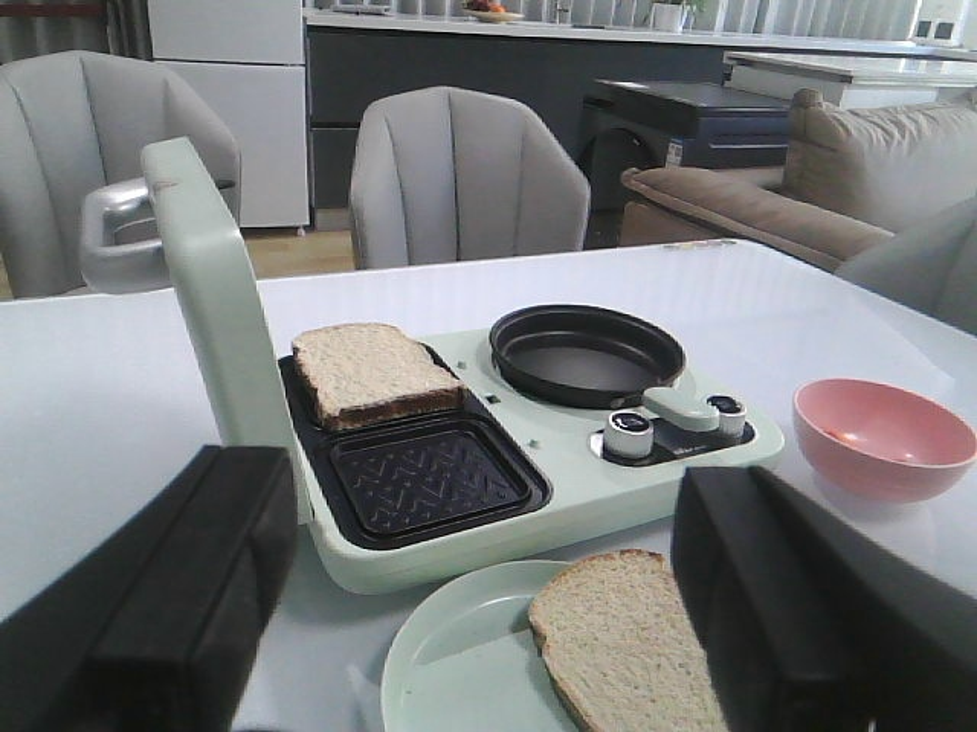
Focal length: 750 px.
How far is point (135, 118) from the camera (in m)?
1.596
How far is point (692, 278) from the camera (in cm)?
103.4
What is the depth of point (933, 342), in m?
0.890
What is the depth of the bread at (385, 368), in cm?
58.6
